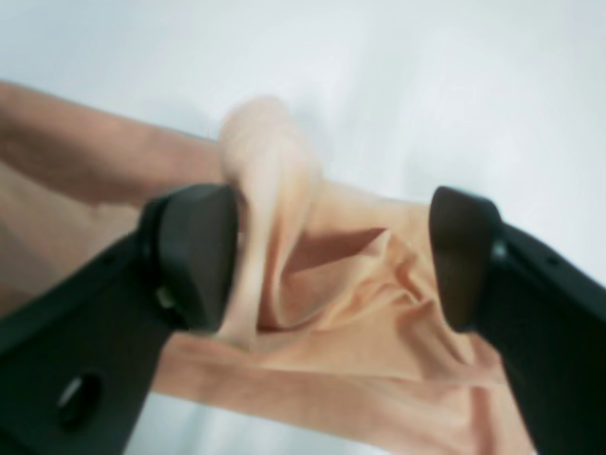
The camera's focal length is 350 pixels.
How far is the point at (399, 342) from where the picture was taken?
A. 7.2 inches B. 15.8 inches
A.
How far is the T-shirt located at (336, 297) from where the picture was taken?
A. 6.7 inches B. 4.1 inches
A.
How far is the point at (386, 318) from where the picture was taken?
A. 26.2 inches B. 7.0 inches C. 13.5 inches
B.
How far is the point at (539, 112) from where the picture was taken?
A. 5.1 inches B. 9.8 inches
B.
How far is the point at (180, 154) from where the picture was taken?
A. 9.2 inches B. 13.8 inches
A.
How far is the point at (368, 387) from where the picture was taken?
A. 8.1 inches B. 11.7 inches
A.
